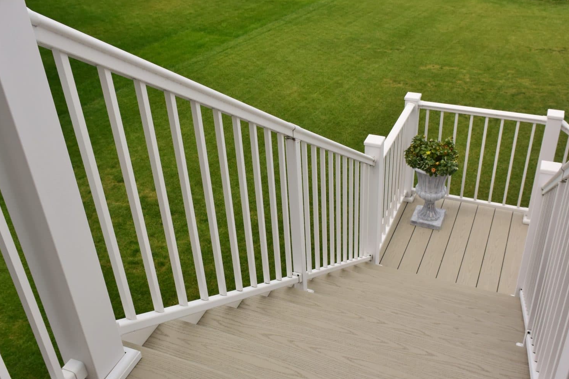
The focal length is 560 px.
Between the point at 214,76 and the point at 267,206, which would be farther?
the point at 214,76

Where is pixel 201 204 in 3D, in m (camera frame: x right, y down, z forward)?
(-0.69, 0.12, 4.63)

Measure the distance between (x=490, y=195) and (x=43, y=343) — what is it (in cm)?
400

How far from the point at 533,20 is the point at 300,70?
4.42 metres

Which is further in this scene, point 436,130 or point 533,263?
point 436,130

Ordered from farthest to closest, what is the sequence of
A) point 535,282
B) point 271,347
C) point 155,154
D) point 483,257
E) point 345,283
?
point 483,257
point 345,283
point 535,282
point 271,347
point 155,154

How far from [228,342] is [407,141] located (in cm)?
296

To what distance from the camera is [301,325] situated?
2.37 metres

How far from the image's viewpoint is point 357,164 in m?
3.46

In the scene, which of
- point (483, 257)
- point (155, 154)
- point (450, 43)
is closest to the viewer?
point (155, 154)

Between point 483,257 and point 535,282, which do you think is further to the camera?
point 483,257

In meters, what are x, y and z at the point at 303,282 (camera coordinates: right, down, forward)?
(0.10, 0.48, 2.84)

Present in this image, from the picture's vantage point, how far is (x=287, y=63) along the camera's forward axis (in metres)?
7.53

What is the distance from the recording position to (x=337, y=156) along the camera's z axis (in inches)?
119

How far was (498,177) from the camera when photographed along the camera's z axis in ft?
17.3

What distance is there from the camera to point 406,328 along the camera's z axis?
100 inches

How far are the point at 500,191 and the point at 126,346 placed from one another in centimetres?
418

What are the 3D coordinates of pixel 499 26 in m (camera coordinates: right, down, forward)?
(3.42, -2.59, 8.84)

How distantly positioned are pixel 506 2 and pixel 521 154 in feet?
18.3

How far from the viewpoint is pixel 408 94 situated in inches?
173

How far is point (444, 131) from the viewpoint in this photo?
6.02 meters

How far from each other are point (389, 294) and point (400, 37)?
6215mm

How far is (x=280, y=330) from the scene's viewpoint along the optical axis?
2.27 meters
